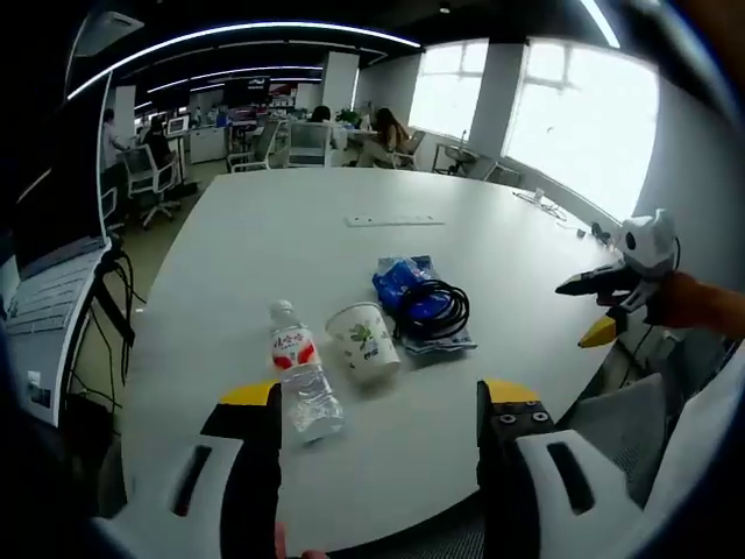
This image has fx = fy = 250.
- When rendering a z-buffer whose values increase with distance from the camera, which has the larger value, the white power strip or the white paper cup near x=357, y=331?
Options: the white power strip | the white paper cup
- the white power strip
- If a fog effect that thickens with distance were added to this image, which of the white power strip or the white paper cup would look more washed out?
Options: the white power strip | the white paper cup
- the white power strip
